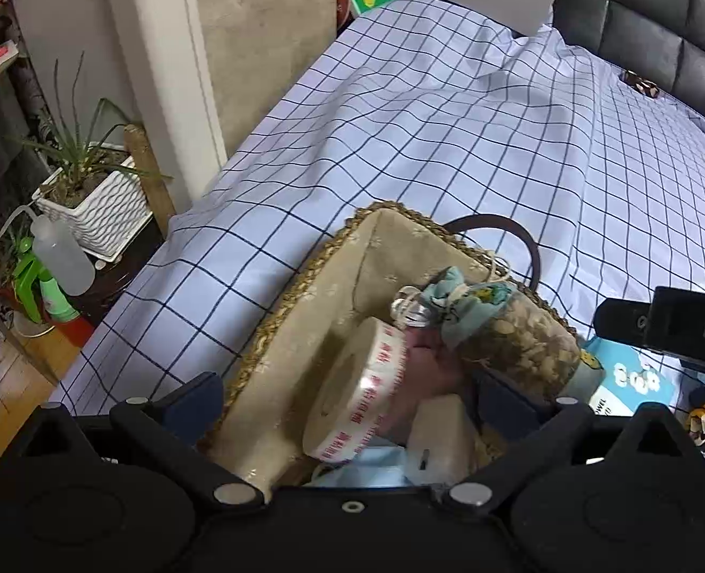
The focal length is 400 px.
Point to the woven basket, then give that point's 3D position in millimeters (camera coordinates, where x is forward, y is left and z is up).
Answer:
[298,309], at (204, 28, -12)

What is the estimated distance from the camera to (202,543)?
0.05m

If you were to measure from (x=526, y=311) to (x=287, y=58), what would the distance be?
51.2cm

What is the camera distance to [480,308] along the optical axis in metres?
0.22

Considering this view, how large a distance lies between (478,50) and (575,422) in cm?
66.6

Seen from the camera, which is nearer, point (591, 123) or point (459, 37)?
point (591, 123)

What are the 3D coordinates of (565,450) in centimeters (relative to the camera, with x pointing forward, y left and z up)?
(7.2, -4.6, -3.5)

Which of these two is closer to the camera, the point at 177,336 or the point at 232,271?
the point at 177,336

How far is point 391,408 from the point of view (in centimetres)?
24.0

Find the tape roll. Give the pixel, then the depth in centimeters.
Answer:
(355, 389), 18.7 centimeters

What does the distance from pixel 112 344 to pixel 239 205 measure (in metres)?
0.17

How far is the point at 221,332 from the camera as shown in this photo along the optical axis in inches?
10.93

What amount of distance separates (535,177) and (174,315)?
376mm

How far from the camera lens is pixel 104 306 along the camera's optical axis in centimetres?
52.1

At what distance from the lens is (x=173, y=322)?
0.27 meters

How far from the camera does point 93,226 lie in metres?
0.45

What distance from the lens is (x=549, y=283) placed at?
33.3 centimetres

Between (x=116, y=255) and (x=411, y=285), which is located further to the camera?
(x=116, y=255)

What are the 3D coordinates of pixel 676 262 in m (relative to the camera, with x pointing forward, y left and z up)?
(0.376, -0.401, 0.029)
